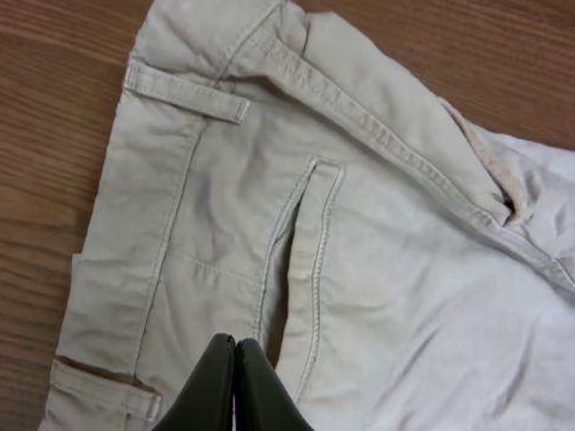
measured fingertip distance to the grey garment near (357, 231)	11 cm.
